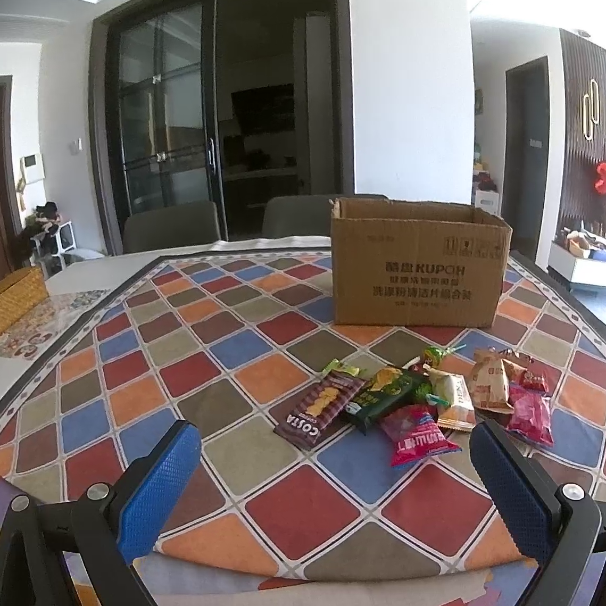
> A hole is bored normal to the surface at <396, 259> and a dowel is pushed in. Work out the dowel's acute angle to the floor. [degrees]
3°
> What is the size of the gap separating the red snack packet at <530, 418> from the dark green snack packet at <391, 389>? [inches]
3.6 inches
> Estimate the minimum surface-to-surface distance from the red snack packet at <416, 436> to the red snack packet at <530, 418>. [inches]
2.5 inches
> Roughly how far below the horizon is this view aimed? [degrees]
26°
